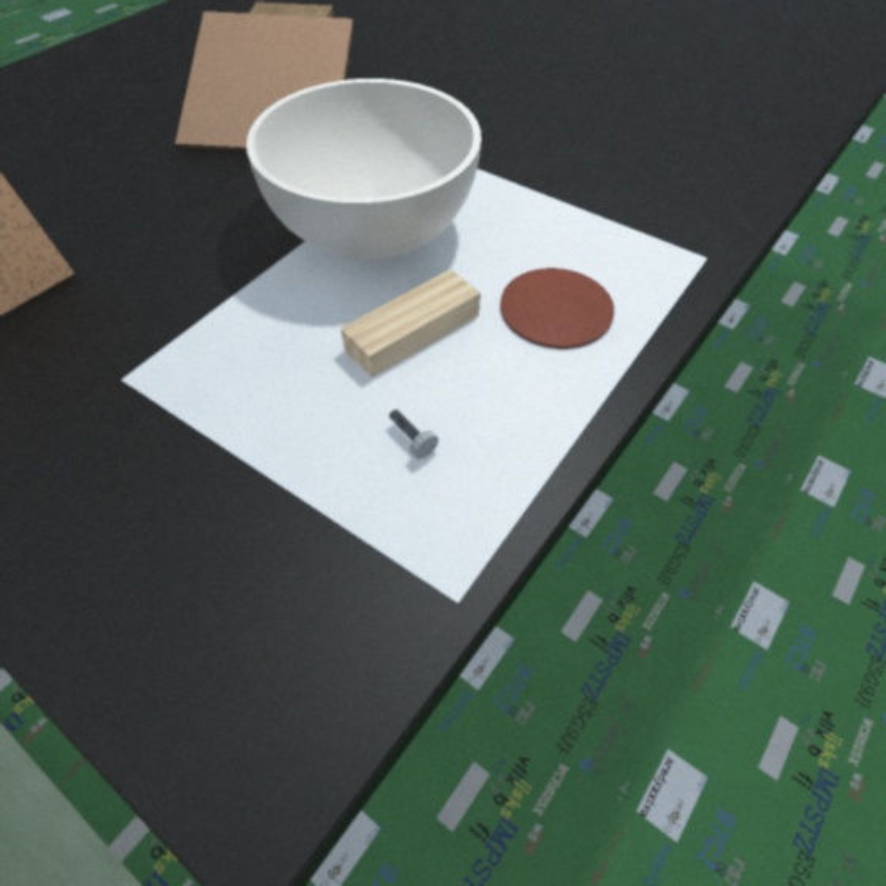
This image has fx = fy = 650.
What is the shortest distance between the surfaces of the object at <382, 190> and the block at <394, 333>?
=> 2.8 cm
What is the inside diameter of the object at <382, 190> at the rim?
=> 16.1 cm
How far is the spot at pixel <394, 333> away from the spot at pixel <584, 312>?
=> 14.6 cm
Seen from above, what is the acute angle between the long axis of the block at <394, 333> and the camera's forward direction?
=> 50°
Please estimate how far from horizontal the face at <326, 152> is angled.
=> 59°
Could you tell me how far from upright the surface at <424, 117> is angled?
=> 9°
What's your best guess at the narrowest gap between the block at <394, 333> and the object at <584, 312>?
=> 1.6 cm
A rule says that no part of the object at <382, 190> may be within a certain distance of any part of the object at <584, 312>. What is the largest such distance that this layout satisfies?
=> 6.3 cm
